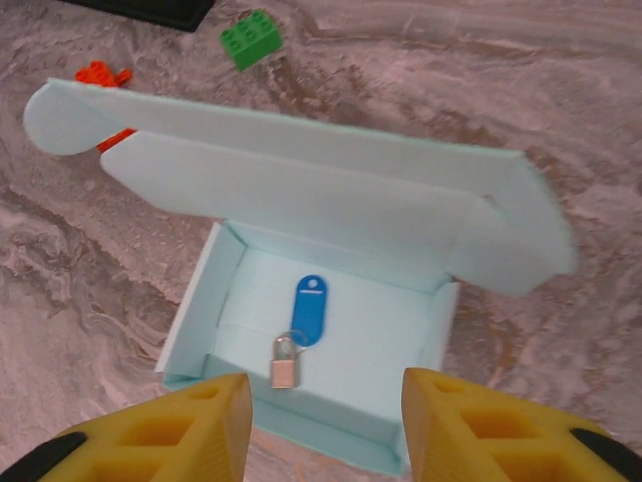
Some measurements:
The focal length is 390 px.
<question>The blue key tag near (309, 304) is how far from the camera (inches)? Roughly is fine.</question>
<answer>Looks like 11 in.</answer>
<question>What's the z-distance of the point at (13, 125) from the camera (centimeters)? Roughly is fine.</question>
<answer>39 cm, roughly.</answer>
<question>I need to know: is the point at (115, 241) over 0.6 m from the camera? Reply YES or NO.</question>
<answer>NO</answer>
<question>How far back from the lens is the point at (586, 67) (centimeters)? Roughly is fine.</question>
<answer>Somewhere near 30 cm.</answer>
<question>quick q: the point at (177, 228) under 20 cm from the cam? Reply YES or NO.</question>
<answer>NO</answer>
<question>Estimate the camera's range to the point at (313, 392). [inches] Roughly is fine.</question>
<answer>About 10 in.</answer>
